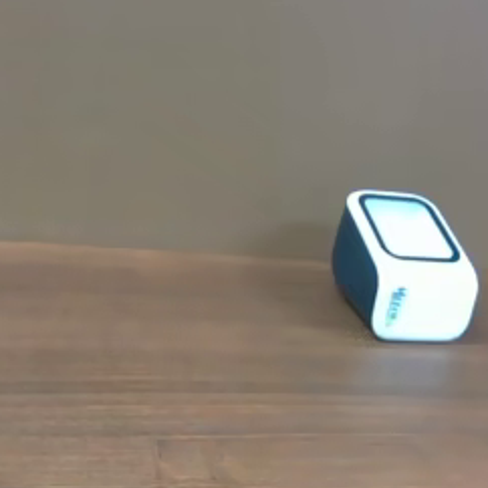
1. What's the actual width across the scanner? Answer in inches. Just the number.
4.6
2. Where along the depth axis is the scanner, counting from the camera? Answer in inches. Just the number.
20.2
